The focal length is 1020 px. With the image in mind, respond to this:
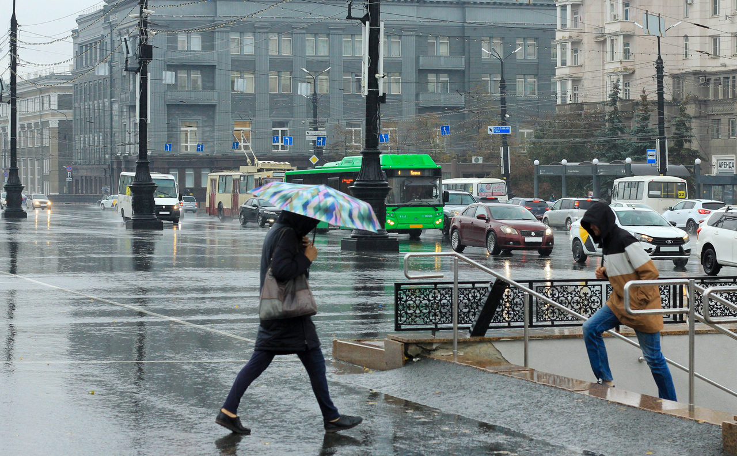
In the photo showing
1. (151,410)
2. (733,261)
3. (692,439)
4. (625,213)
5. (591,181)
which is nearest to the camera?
(692,439)

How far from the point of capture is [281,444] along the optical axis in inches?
274

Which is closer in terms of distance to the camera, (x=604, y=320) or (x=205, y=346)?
(x=604, y=320)

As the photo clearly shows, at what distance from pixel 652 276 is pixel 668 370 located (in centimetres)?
86

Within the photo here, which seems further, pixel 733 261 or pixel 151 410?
pixel 733 261

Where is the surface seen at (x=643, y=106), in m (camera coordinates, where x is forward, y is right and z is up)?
(73.75, 19.79, 8.73)

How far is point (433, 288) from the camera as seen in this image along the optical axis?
33.9 ft

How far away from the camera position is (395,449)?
22.3 feet

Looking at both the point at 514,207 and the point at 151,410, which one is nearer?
the point at 151,410

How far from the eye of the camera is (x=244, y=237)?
116 feet

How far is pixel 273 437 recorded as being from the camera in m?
7.18

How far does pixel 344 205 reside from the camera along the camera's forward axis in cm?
711

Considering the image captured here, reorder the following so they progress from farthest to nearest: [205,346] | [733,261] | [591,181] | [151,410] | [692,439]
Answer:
[591,181] → [733,261] → [205,346] → [151,410] → [692,439]

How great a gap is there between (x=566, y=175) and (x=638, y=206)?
1390 inches

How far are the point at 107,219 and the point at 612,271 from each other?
158ft

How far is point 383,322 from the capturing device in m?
13.3

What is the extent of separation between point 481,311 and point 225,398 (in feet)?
9.24

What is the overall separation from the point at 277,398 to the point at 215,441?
1605 mm

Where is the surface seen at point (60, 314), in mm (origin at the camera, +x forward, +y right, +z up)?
(13984, -4201, -1175)

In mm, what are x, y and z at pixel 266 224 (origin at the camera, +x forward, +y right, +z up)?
(47375, -4726, 173)

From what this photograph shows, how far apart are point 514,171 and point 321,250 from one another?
4998 centimetres

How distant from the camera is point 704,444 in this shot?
21.6 feet

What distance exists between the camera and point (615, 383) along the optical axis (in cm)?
1211
